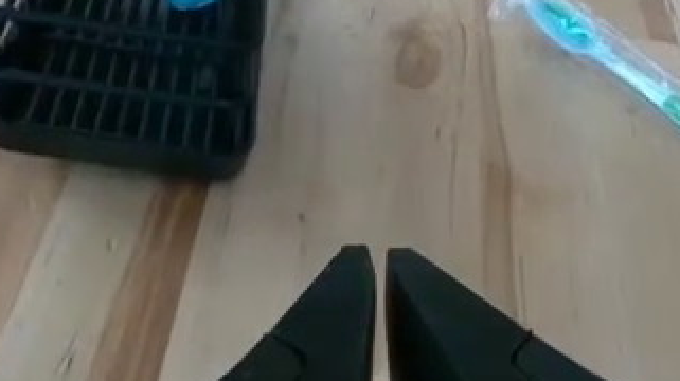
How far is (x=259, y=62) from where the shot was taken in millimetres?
248

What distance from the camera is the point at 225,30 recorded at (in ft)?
0.803

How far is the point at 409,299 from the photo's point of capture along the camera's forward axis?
0.284 ft

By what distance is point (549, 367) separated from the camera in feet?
0.225

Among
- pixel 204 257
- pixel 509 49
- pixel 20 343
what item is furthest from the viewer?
pixel 509 49

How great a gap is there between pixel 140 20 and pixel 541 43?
158mm

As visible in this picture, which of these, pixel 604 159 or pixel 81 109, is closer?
pixel 81 109

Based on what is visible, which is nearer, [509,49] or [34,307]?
[34,307]

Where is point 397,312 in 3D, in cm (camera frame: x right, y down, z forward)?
(0.7, 1.6, 9.1)

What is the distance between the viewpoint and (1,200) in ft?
0.663

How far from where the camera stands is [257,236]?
0.209m

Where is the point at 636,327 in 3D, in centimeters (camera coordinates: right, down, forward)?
(8.8, 4.1, 21.0)

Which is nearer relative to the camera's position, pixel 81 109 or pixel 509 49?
pixel 81 109

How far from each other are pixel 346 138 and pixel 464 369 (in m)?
0.172

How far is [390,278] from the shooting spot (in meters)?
0.094

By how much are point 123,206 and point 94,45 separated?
0.061 m

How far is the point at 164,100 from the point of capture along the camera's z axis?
0.219m

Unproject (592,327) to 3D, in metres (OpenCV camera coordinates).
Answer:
(0.074, 0.040, 0.207)

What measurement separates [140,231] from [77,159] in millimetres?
32

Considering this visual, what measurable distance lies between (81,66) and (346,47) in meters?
0.098

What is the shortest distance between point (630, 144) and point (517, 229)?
64 millimetres

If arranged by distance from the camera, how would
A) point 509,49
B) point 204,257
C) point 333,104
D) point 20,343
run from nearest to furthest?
point 20,343 < point 204,257 < point 333,104 < point 509,49

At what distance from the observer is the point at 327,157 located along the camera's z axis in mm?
230
